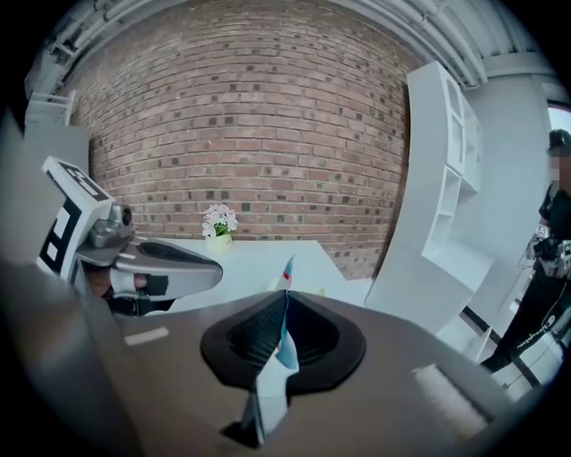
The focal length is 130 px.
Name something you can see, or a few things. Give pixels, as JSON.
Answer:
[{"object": "sachet", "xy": [270, 380]}]

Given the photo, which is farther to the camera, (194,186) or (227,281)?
(194,186)

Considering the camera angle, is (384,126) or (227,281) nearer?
(227,281)

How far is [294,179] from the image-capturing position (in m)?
0.627

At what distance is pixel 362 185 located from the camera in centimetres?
68.7

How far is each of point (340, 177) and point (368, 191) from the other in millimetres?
212

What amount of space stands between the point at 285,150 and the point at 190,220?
0.594 metres

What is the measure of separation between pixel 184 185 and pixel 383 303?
4.837 ft

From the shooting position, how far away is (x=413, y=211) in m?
0.615

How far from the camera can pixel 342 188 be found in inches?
26.63

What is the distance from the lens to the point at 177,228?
2.023 feet

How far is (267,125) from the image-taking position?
0.520 metres

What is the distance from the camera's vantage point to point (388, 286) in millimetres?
779

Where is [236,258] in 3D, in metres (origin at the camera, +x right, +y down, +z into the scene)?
(-0.207, 0.130, 0.520)

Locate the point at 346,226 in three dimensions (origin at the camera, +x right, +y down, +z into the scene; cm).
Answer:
(34.8, -0.2, 76.2)

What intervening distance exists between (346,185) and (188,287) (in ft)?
2.476

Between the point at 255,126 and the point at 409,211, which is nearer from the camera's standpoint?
the point at 255,126

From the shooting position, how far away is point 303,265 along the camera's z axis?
1.678 feet
